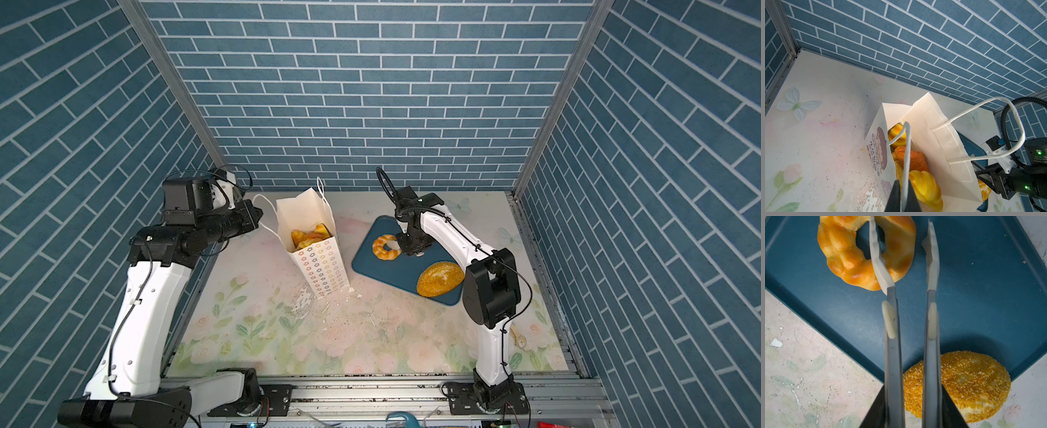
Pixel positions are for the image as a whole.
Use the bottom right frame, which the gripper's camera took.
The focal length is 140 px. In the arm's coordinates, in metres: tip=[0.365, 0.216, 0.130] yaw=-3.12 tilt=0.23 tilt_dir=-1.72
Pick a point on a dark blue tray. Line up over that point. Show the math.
Dark blue tray: pixel (986, 281)
Going straight down, the gripper lands at: (906, 331)
Offset right in the image ≈ 0.110 m
Offset up in the image ≈ 0.068 m
Image right, in the arm's axes = (cos(yaw), sin(yaw)) = (cos(-3.12), sin(-3.12)) = (-1.000, -0.022)
Image up, in the arm's axes = (-sin(yaw), cos(yaw)) = (0.022, -1.000)
Move = offset right × image right + offset up × image up = 0.110 × (-1.000, -0.022) + 0.068 × (0.022, -1.000) = (-0.109, -0.070) m
New position = tip + move = (0.365, 0.216) + (-0.109, -0.070) = (0.256, 0.146) m
Distance to move = √((-0.109)² + (-0.070)²) = 0.130 m
Already lined up (within 0.02 m)? 0.130 ≥ 0.02, so no
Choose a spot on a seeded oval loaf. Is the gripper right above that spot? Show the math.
Seeded oval loaf: pixel (975, 383)
Going straight down, the gripper lands at: (906, 331)
Offset right in the image ≈ 0.082 m
Offset up in the image ≈ -0.044 m
Image right, in the arm's axes = (cos(yaw), sin(yaw)) = (cos(-3.12), sin(-3.12)) = (-1.000, -0.022)
Image up, in the arm's axes = (-sin(yaw), cos(yaw)) = (0.022, -1.000)
Move = offset right × image right + offset up × image up = 0.082 × (-1.000, -0.022) + (-0.044) × (0.022, -1.000) = (-0.083, 0.042) m
New position = tip + move = (0.365, 0.216) + (-0.083, 0.042) = (0.282, 0.258) m
Distance to move = √((-0.083)² + 0.042²) = 0.093 m
Lined up (within 0.02 m)? 0.093 ≥ 0.02, so no
